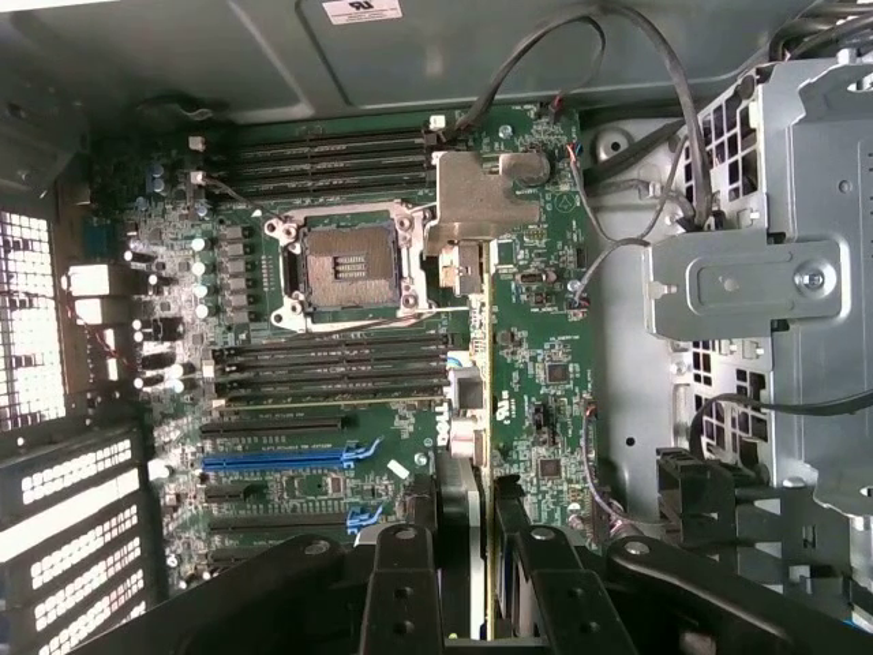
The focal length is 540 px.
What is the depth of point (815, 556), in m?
0.24
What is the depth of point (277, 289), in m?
0.33
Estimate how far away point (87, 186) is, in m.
0.31
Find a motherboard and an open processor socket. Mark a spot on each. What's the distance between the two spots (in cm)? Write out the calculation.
Motherboard: at (524, 355), depth ~ 32.8 cm
Open processor socket: at (348, 265), depth ~ 32.9 cm
Offset in the image plane ~ 12.1 cm
Depth offset = 32.9 - 32.8 = 0.1 cm
Total distance = sqrt(offset in the image plane**2 + depth offset**2) = sqrt(12.1**2 + 0.1**2) = 12.1 cm
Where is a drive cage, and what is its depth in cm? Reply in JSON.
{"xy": [779, 287], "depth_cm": 24.1}
